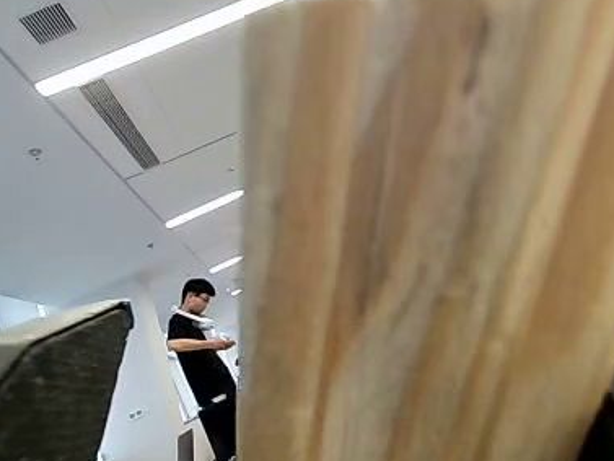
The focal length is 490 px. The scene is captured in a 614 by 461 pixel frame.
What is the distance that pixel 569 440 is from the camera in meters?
0.063

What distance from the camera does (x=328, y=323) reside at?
0.211ft

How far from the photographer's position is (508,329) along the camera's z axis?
60 millimetres

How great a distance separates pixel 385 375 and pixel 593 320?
2.6 centimetres

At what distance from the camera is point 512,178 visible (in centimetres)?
5.9

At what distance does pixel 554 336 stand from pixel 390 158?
0.030m

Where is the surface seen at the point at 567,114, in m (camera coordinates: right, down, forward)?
(0.028, -0.012, 0.057)

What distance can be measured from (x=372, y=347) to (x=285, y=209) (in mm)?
21

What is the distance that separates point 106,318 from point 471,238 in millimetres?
60

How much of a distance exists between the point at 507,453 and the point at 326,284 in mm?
32

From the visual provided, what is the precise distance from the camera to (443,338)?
0.202 ft

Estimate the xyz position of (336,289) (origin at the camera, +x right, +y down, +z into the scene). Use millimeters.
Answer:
(4, 8, 64)

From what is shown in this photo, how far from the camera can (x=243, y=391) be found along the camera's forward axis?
7.5 centimetres

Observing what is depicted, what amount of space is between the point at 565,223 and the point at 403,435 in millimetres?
33

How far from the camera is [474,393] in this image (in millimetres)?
62

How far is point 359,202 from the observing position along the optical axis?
6.4cm

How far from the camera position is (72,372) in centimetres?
7.0

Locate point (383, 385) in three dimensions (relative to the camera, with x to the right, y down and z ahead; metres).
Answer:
(0.010, 0.021, 0.064)
